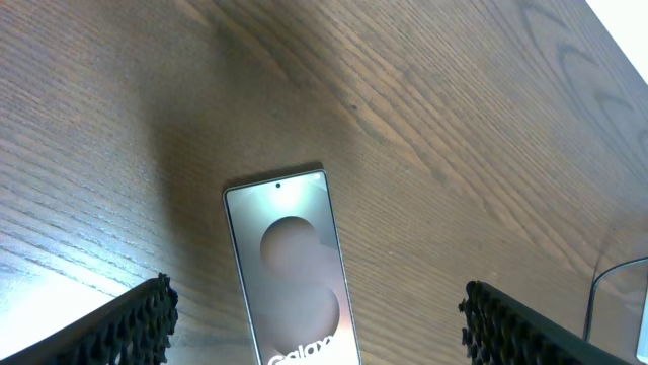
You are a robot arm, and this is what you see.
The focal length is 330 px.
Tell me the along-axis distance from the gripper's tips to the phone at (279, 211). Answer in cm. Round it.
13 centimetres.

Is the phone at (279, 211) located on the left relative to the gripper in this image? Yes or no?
Yes.

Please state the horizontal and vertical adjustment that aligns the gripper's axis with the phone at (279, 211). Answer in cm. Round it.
3 centimetres left, 5 centimetres down.

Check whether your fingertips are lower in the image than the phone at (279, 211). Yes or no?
Yes.

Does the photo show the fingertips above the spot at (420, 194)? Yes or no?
No.

